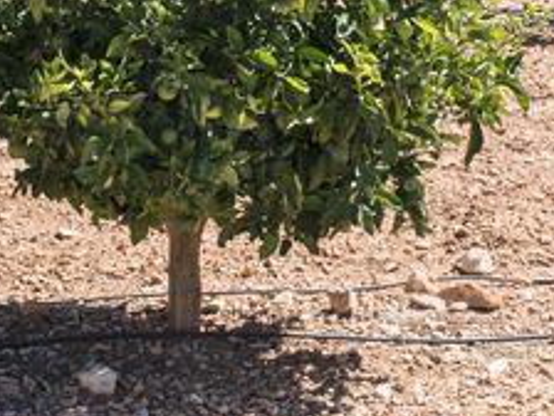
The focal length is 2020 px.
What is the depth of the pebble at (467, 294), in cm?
888.3
